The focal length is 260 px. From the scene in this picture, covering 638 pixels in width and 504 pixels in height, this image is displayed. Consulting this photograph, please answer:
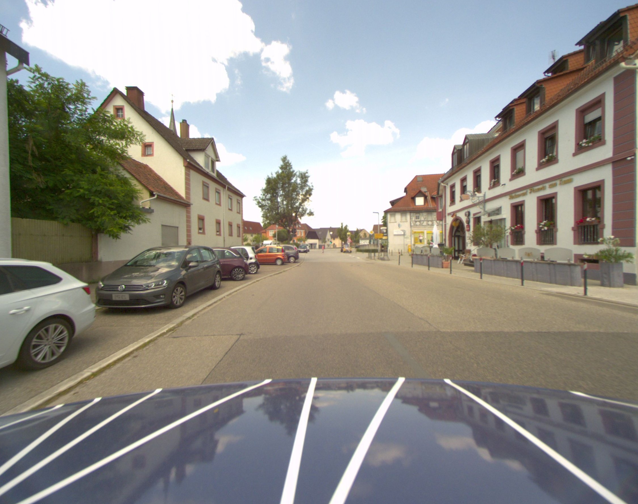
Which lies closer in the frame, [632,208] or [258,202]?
[632,208]

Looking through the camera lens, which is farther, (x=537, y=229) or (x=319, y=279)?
(x=537, y=229)

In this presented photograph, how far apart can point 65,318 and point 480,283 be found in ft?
40.9

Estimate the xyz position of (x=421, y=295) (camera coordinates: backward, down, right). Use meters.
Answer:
(-8.13, 1.34, 3.17)

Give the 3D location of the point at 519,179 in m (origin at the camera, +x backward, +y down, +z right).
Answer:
(-14.77, -4.08, 11.31)

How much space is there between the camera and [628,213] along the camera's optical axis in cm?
919

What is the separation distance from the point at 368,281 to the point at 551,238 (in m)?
9.59

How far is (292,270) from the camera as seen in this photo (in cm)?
1760

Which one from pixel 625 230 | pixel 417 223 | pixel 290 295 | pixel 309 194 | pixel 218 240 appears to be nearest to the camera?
pixel 290 295

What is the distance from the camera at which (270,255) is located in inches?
784

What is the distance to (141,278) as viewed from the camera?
6.02 metres

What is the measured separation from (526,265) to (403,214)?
37.7 m

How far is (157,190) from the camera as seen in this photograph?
14.6 m

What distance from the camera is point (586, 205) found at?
10974 mm

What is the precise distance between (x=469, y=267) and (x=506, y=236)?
3377 mm

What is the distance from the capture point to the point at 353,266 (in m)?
18.1

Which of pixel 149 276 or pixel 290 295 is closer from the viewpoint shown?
pixel 149 276

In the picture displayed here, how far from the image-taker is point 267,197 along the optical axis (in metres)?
24.9

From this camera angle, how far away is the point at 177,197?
16355 mm

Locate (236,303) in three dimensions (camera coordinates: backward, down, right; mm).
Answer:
(-7665, 1522, -2471)

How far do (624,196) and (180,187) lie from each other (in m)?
21.5

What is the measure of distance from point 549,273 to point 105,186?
56.4ft

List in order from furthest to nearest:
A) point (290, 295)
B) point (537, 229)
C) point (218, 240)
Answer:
point (218, 240) → point (537, 229) → point (290, 295)
